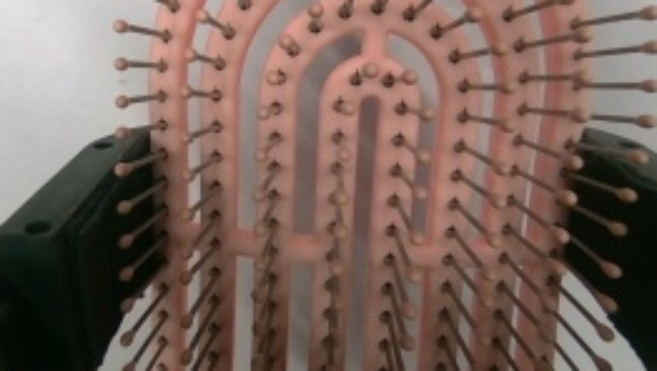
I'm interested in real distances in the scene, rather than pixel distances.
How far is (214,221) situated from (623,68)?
0.105 metres

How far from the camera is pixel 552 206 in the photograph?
85mm

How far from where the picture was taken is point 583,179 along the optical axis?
0.081m

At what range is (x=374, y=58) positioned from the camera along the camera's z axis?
79 millimetres

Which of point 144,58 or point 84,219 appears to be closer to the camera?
point 84,219

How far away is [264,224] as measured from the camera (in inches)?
3.41

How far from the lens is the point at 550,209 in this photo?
8.5 cm

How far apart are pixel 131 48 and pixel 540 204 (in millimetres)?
100

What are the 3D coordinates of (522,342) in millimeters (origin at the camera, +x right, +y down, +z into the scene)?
(30, 24, 88)

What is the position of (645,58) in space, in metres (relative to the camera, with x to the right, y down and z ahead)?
(0.076, -0.030, 0.130)

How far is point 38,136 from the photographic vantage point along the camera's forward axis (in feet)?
0.444

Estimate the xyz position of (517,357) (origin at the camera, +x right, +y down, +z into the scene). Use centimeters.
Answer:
(3.0, 2.7, 8.9)

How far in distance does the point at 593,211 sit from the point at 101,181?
71mm

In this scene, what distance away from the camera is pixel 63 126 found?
135mm

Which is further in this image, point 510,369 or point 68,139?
point 68,139

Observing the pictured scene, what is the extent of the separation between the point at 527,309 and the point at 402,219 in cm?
2.4

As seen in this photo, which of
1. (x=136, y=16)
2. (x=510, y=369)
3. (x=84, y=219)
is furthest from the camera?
(x=136, y=16)

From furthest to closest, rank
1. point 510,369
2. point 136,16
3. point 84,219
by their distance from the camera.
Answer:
1. point 136,16
2. point 510,369
3. point 84,219

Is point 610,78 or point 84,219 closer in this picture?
point 84,219

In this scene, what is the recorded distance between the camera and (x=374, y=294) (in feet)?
0.287

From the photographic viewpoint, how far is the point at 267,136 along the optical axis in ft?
0.275
